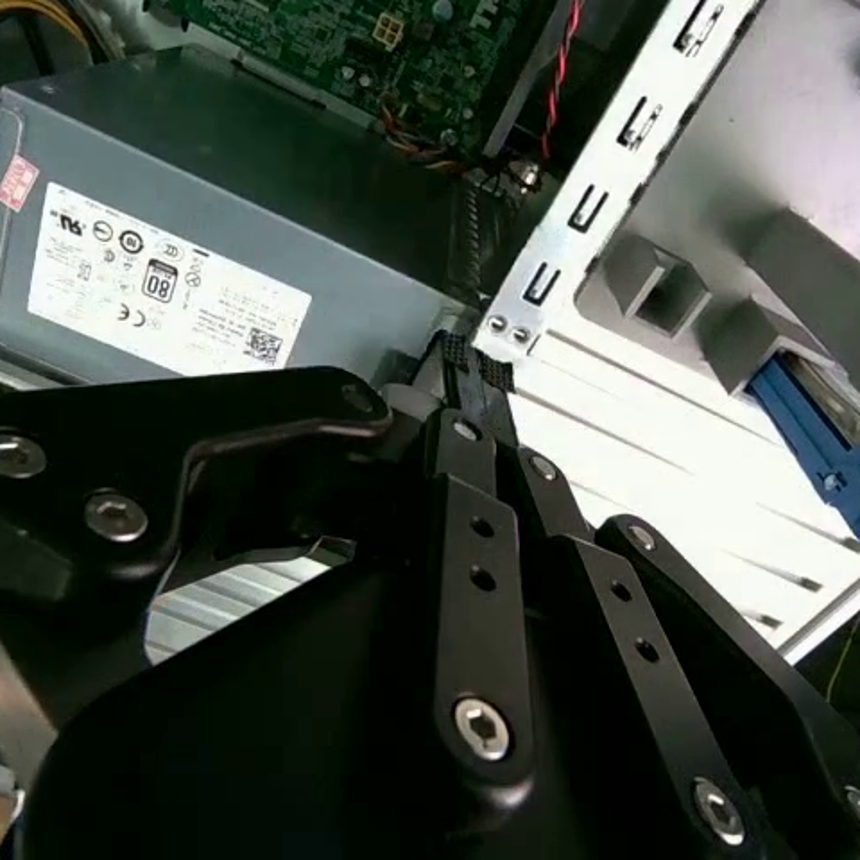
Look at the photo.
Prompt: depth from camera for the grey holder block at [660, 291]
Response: It's about 34.1 cm away.

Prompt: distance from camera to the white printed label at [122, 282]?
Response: About 20.7 cm.

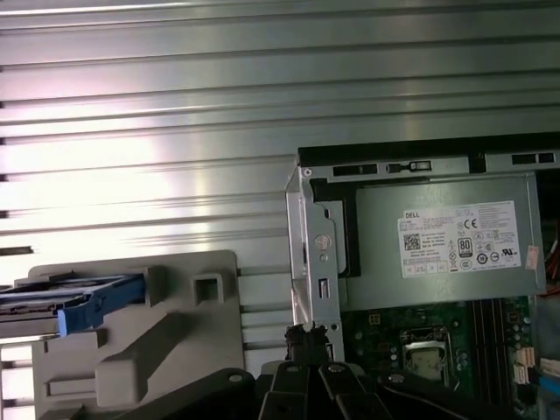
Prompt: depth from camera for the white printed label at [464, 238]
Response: It's about 21.9 cm away.

